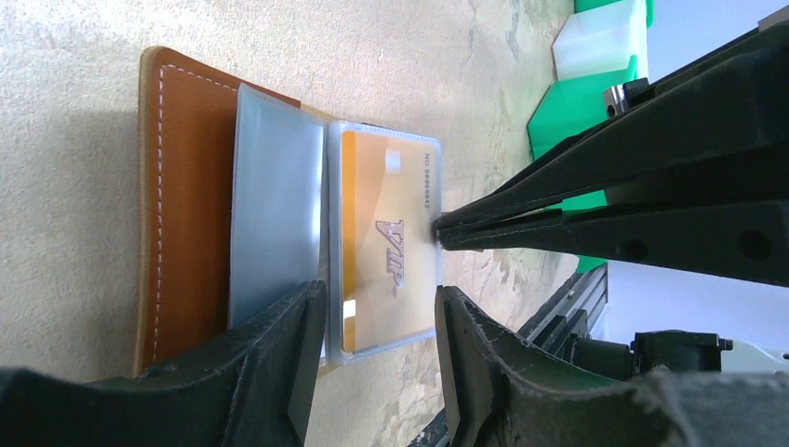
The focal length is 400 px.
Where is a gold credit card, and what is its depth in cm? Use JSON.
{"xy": [390, 168], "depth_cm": 16.7}
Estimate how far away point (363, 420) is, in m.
0.19
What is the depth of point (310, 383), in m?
0.12
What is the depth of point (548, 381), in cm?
6.4
